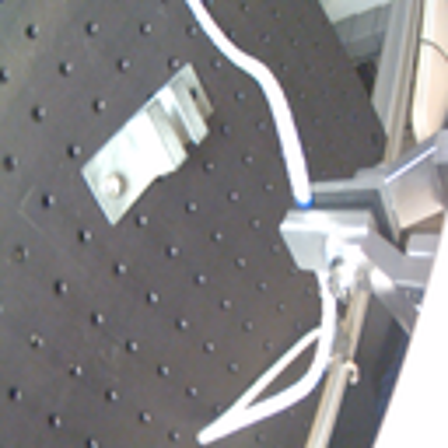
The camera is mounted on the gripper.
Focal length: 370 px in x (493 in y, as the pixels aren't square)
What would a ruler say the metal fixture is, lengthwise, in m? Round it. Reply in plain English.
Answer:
My estimate is 0.09 m.
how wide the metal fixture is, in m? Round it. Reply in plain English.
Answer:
My estimate is 0.04 m.
